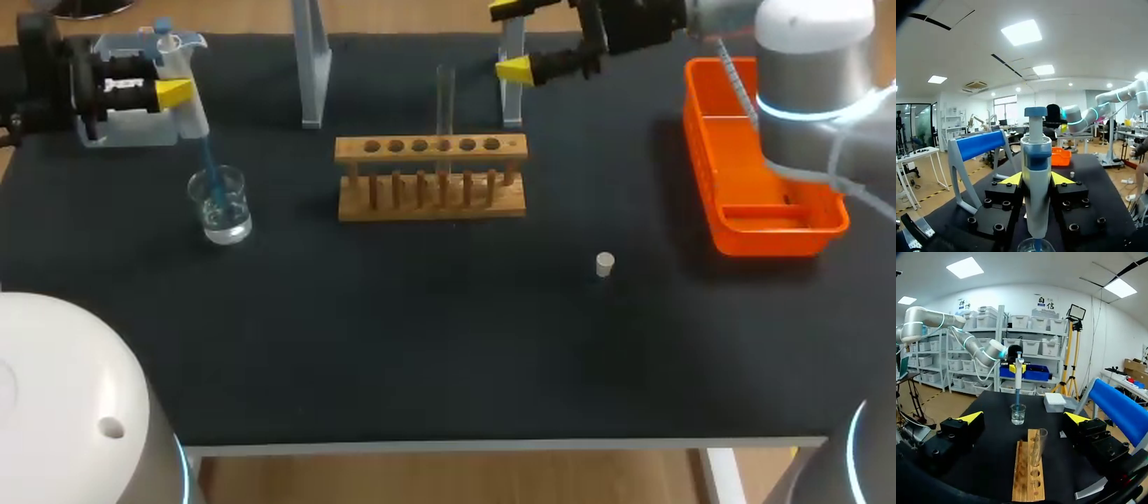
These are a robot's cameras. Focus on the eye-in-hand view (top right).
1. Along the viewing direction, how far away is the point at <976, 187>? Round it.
~46 cm
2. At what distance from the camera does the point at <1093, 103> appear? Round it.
~463 cm
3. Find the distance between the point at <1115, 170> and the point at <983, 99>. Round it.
~675 cm
